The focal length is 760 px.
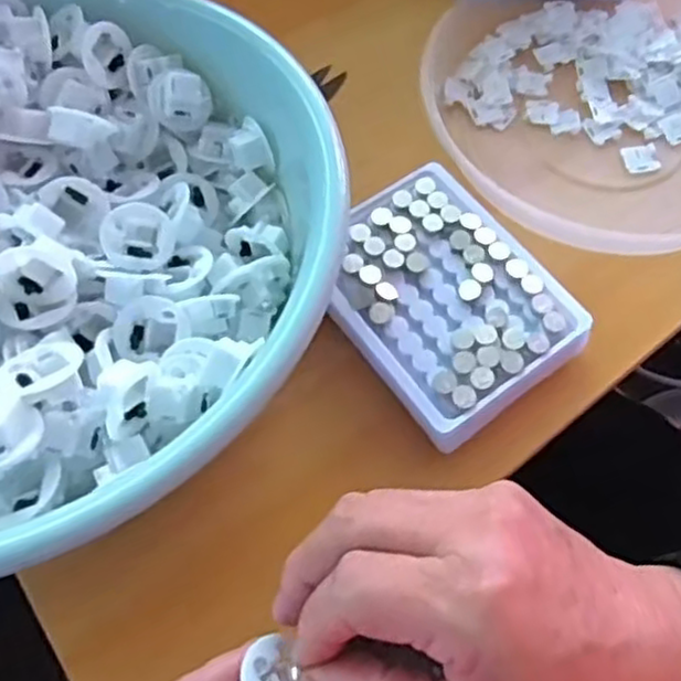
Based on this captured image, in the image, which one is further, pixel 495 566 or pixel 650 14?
pixel 650 14

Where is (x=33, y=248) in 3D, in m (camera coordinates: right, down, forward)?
(-0.136, -0.042, 0.355)

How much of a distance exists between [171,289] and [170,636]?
16.1cm

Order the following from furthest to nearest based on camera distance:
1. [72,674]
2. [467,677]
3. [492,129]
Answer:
[492,129] → [72,674] → [467,677]

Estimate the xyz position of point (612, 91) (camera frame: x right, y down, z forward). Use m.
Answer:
(0.189, -0.173, 0.502)

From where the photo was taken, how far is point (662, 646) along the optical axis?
0.260 m

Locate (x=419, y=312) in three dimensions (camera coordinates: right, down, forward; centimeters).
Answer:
(4.3, -1.5, 40.7)

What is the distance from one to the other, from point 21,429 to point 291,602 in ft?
0.440

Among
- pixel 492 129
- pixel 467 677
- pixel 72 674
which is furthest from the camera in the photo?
pixel 492 129

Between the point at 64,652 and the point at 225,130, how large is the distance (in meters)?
0.269

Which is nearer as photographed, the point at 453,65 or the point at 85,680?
the point at 85,680

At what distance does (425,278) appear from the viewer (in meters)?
0.416

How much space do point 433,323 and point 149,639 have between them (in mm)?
199

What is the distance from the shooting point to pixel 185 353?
0.361 m

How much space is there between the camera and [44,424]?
1.104 feet

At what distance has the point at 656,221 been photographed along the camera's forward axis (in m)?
0.452

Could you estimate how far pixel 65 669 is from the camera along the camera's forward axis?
0.370 meters

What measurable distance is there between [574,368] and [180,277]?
21.8 cm

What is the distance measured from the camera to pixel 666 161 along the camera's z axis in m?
0.479

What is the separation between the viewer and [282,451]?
414 millimetres

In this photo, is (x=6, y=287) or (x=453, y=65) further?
(x=453, y=65)

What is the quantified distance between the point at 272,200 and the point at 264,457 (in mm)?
139

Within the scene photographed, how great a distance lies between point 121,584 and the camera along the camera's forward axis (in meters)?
0.388
